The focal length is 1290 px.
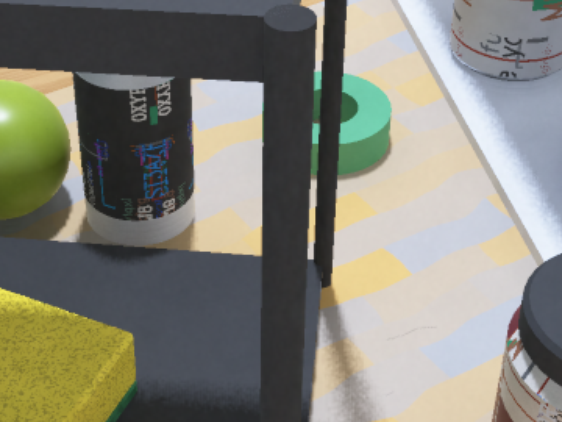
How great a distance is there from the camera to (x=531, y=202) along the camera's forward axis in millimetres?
617

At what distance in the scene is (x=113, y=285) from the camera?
1.833 feet

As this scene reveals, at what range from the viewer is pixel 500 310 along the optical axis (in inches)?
22.44

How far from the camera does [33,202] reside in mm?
591

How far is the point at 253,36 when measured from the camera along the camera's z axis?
0.211 metres

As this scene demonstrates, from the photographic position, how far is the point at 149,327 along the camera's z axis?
0.539 meters
